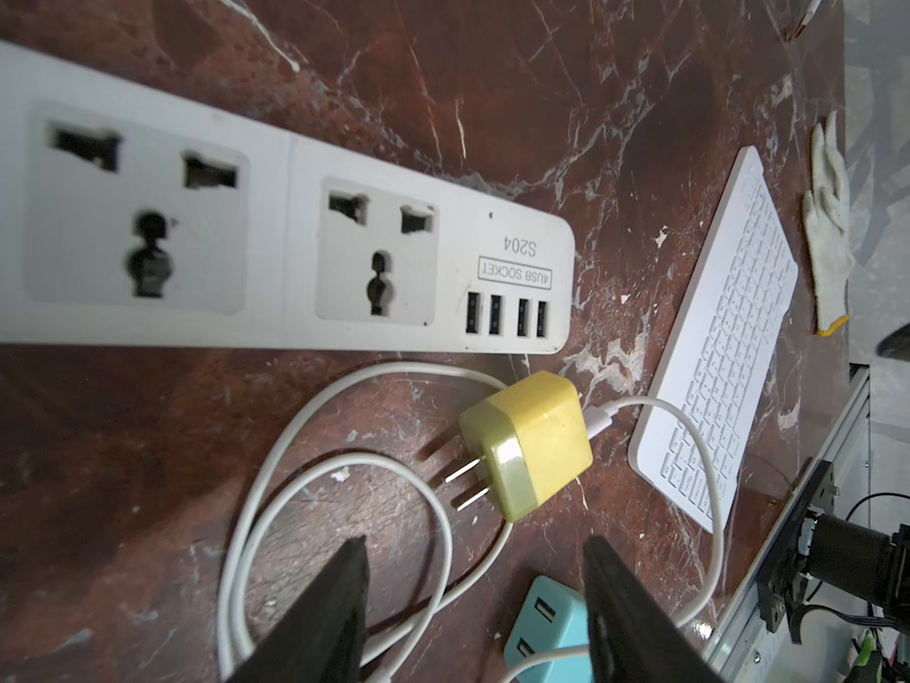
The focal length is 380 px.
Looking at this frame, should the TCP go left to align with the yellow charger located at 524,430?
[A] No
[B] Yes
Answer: [A]
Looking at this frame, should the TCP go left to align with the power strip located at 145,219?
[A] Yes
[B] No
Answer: [A]
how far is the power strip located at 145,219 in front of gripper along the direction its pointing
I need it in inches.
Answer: 0.7 in
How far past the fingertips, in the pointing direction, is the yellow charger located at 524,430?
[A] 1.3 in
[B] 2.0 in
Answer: [B]
